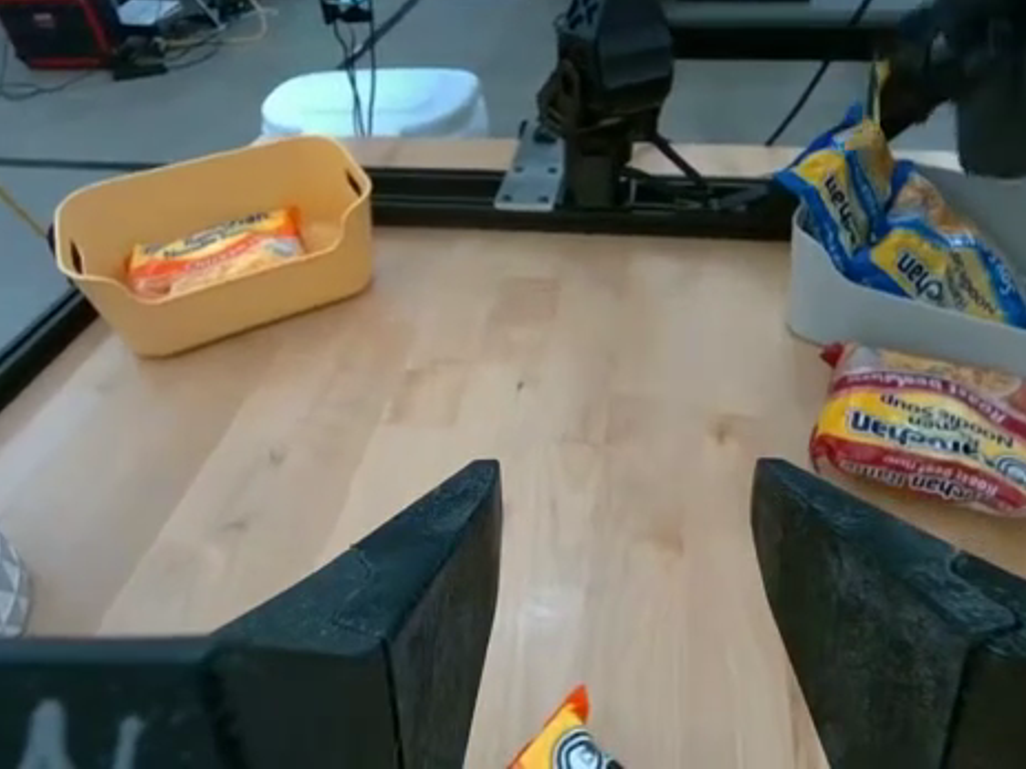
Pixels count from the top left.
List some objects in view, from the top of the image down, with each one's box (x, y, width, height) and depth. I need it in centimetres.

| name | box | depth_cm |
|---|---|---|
| white plastic stool | [261, 69, 228, 70] | 136.4 |
| blue snack bag | [776, 106, 120, 168] | 44.0 |
| tan plastic basket | [55, 137, 316, 219] | 51.8 |
| orange snack bag | [128, 208, 175, 90] | 54.6 |

